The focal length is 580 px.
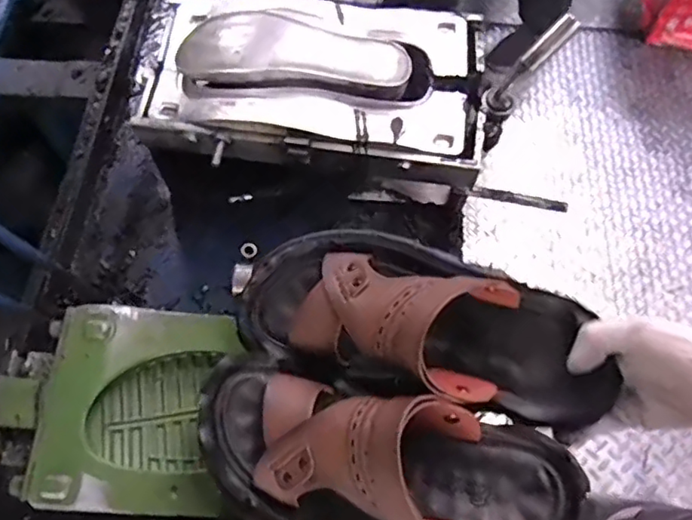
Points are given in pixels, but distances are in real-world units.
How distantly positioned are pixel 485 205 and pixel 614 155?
0.39 m

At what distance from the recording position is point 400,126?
0.61 m

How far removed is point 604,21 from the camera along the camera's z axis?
6.138 feet

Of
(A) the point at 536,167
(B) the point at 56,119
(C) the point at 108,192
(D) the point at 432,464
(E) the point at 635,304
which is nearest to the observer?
(D) the point at 432,464

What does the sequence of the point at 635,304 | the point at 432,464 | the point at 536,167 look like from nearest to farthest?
1. the point at 432,464
2. the point at 635,304
3. the point at 536,167

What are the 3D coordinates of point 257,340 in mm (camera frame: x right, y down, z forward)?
(-73, 66, 478)

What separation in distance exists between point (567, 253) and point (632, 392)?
1.00 m

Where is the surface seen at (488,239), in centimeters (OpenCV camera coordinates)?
(34.3, -4.9, 142.0)

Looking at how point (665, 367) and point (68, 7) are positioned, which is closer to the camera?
point (665, 367)

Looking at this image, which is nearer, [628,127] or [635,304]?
[635,304]

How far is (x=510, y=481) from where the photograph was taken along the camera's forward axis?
42.2cm

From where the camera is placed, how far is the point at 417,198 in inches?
29.34

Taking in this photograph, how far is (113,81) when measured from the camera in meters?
0.79

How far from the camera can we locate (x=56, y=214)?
73.9cm

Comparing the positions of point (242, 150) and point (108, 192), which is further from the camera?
point (108, 192)

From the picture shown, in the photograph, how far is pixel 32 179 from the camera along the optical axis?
1.56 meters

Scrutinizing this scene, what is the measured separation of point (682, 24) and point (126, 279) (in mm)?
1700

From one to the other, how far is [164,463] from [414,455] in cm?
21.2

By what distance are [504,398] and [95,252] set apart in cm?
51.8

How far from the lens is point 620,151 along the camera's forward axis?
1534mm

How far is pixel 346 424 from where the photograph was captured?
0.40m

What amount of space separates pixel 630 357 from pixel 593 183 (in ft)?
3.87

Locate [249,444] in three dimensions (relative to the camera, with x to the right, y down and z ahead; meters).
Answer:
(-0.075, 0.143, 0.448)
